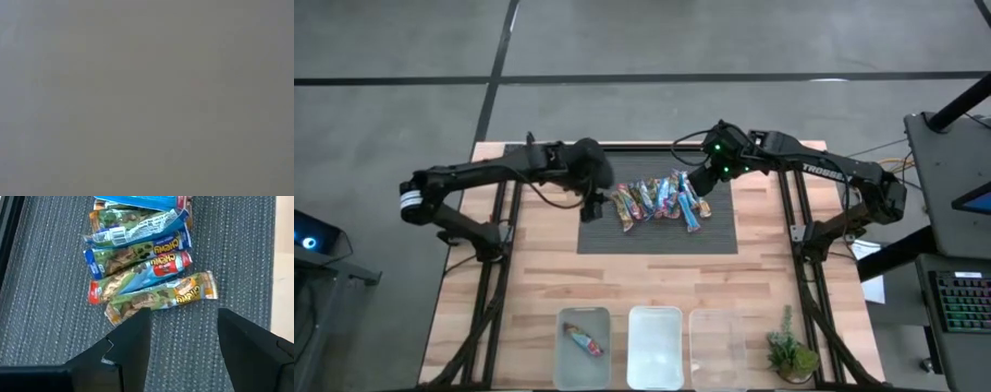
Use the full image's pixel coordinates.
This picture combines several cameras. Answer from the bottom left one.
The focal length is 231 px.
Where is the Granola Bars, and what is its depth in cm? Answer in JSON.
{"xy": [160, 296], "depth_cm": 26.9}
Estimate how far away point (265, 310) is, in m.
0.28
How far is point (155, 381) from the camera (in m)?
0.28
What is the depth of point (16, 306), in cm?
30.6
